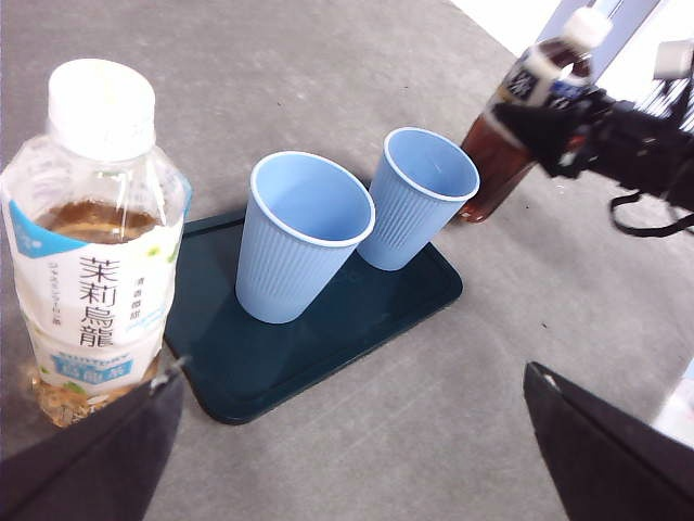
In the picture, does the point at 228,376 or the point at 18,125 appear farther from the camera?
the point at 18,125

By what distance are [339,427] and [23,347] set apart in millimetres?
206

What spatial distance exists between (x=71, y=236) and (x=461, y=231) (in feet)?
1.421

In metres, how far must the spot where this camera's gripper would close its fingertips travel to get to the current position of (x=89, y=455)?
0.060

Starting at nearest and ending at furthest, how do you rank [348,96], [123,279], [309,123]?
[123,279] < [309,123] < [348,96]

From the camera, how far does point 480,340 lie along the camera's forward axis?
1.473 ft

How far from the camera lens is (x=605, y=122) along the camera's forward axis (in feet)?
1.302

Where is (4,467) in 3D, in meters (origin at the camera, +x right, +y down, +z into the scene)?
(-0.057, 0.033, 0.079)

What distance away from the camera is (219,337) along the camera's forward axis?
0.351 metres

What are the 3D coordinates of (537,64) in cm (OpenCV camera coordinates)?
(15.4, -16.6, 41.8)

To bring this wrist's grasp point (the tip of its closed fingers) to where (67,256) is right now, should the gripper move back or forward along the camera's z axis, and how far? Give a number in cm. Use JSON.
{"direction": "forward", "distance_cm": 4.8}

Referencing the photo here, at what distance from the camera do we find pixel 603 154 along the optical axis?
1.326 feet

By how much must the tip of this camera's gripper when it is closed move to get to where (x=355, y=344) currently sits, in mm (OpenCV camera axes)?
(-1, 37, 268)

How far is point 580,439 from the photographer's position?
0.312 ft

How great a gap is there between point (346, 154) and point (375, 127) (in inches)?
3.34

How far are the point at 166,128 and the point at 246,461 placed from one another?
32.1cm

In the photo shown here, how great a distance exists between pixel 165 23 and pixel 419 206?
416 mm

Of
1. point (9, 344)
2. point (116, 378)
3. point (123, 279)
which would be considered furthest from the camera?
point (9, 344)

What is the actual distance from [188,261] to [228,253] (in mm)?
33

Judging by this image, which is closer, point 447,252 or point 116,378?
point 116,378

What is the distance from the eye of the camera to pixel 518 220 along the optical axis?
0.602m

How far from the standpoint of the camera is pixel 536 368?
0.386 ft

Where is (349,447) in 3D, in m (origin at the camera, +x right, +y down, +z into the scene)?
(-0.004, 0.128, 0.338)

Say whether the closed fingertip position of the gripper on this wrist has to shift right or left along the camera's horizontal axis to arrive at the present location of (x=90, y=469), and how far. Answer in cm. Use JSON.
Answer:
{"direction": "left", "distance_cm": 4.7}

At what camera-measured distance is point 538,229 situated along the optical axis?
605mm

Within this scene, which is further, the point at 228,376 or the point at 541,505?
the point at 541,505

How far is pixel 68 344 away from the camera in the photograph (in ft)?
0.693
